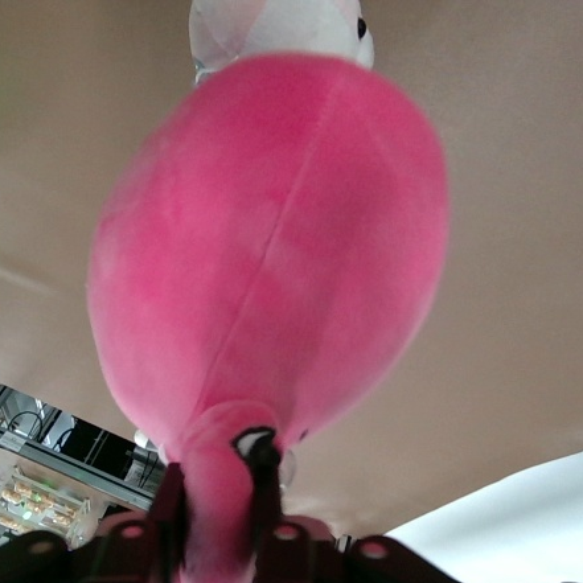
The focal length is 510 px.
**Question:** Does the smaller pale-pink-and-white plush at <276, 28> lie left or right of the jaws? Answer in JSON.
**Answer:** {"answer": "right"}

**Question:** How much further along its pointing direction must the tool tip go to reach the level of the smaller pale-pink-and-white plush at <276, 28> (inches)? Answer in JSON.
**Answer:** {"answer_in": 3.7}

